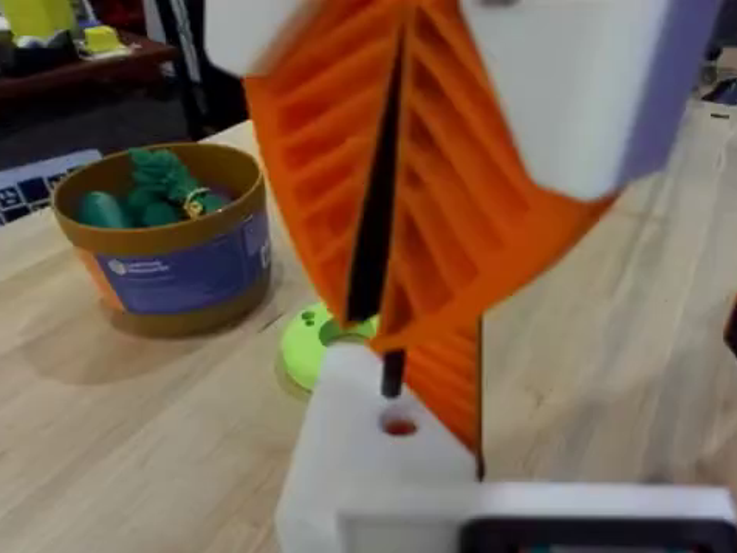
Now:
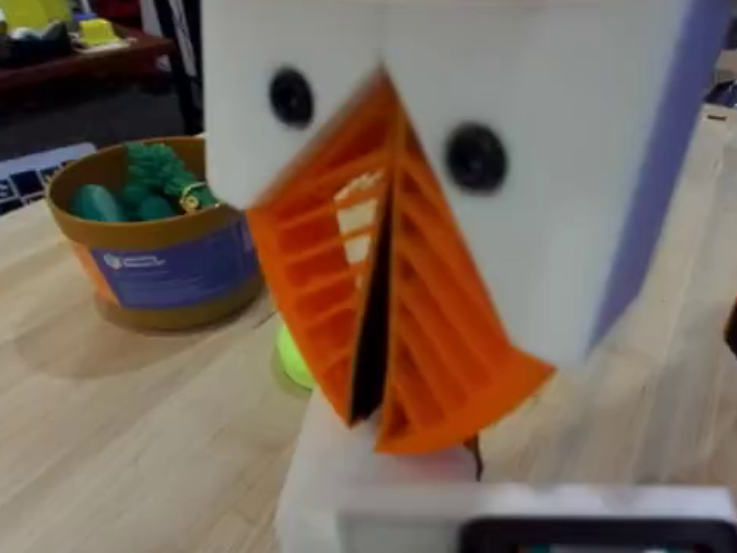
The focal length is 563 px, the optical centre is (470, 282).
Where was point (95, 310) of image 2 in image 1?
[101, 317]
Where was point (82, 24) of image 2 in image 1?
[87, 31]
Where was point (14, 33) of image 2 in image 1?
[20, 41]
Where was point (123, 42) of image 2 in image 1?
[127, 49]
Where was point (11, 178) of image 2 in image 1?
[18, 186]
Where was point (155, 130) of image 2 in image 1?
[159, 137]
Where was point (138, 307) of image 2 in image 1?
[143, 313]
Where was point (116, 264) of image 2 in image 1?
[121, 270]
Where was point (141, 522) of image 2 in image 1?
[148, 526]
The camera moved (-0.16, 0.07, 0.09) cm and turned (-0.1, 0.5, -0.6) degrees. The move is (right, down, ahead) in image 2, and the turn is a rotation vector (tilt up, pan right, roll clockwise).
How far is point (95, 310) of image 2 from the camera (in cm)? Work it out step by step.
Same point in image 1: (101, 317)
Lens distortion: small
Corrected for the turn = (101, 317) rotated by (0.1, -0.5, 0.6) degrees = (94, 312)
Shift in y = 312 - 310 = 2 px, too small to triangulate
Estimated depth ≈ 42.9 cm
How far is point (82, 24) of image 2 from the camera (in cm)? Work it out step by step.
Same point in image 1: (87, 31)
Lens distortion: small
Corrected for the turn = (87, 31) rotated by (0.1, -0.5, 0.6) degrees = (82, 24)
Shift in x = 82 - 82 = 0 px, too small to triangulate
Estimated depth ≈ 137.2 cm
